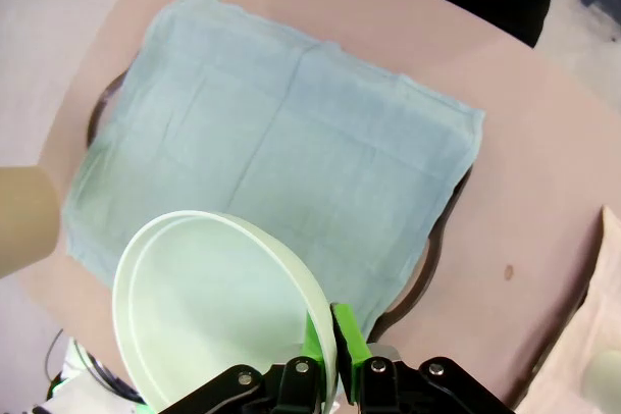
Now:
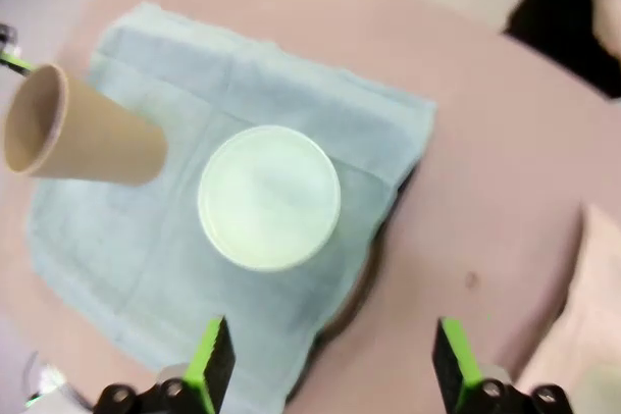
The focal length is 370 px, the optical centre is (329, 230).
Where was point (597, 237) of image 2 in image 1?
[613, 239]
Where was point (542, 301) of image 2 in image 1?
[565, 291]
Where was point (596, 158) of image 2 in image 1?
[615, 170]
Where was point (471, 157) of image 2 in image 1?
[513, 164]
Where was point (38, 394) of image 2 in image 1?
[60, 379]
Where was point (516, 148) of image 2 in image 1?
[550, 158]
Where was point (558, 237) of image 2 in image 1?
[580, 236]
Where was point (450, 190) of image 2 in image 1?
[494, 192]
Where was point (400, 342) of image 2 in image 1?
[446, 324]
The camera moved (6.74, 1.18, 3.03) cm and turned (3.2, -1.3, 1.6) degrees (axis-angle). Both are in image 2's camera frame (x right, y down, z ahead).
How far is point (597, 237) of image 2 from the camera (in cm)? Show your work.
Match in image 1: (613, 239)
Lens distortion: too large to triangulate
Estimated depth ≈ 27.9 cm
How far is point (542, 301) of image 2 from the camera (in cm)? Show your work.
Match in image 1: (565, 291)
Lens distortion: too large to triangulate
Estimated depth ≈ 30.7 cm
